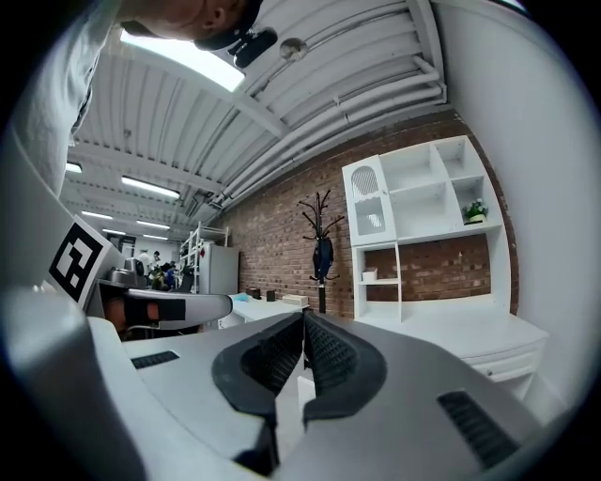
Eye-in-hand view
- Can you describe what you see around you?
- I'm in an indoor workspace with a white ceiling, exposed pipes and a brick wall. A white hutch-style desk with shelves stands on the right, and a dark coat stand is near the middle. A person leans in at the upper left, and my gripper fingers are at the bottom.
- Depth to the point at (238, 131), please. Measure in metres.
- 1.58 meters.
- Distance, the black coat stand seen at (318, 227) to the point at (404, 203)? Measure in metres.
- 0.73 meters.
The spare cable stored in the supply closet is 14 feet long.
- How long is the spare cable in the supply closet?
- 14 feet
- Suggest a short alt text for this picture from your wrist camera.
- A fisheye view past a gripper's dark fingers toward a white shelving unit and a brick wall in a large indoor workspace.
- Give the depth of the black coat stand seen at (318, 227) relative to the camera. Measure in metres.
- 1.14 meters.
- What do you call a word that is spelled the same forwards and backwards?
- A word that reads the same in both directions is called a palindrome.
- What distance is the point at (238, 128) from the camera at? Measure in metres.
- 1.53 meters.
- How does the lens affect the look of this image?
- The wide fisheye lens bends straight lines and leaves the corners of the frame dark.
